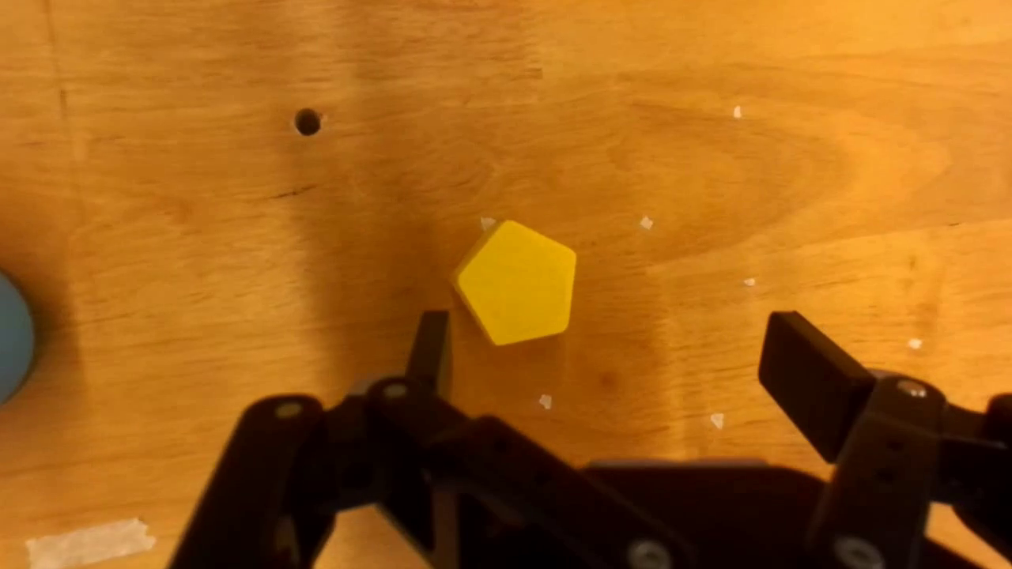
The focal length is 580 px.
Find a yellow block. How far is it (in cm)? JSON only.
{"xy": [519, 285], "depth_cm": 21.4}
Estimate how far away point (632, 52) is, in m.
0.239
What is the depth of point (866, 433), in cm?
9.4
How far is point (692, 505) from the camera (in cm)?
8.7
